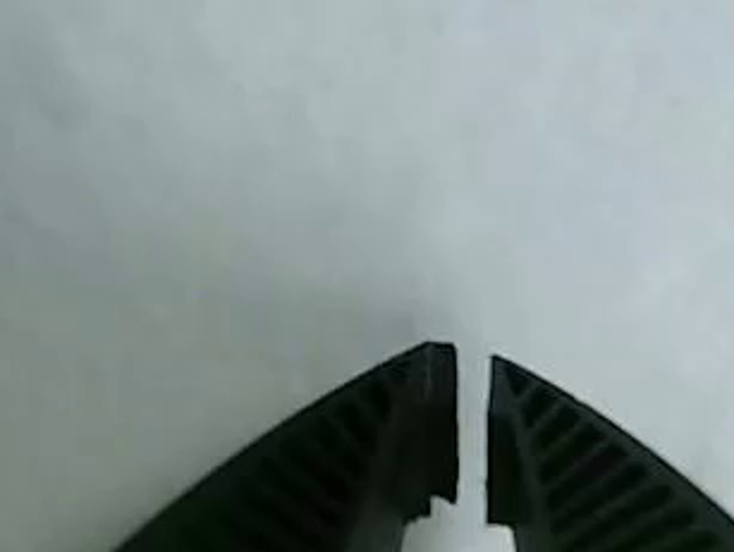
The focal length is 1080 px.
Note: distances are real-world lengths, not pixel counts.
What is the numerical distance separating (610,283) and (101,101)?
0.219 ft

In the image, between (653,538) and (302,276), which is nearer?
(653,538)

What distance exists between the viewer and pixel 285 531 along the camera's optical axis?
0.103 metres

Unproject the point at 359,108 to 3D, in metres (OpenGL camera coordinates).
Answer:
(-0.001, 0.021, -0.136)

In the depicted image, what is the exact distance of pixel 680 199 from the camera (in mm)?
135

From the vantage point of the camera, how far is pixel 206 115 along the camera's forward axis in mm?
136

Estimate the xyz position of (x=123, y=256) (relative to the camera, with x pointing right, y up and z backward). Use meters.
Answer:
(-0.029, 0.002, -0.137)

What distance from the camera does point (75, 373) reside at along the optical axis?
0.136 metres

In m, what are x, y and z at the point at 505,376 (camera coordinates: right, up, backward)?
(0.016, -0.012, -0.125)

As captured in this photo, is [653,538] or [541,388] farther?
[541,388]

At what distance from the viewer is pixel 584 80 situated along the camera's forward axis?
13.6 centimetres

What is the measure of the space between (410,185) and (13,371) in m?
0.052

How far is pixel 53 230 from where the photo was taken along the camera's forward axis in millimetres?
137

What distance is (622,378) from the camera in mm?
134

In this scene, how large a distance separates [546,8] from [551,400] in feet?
0.167

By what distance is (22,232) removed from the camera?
0.450 feet

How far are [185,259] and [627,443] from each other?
5.8 centimetres

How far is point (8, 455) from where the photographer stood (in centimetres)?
13.6

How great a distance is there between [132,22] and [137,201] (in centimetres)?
2.2
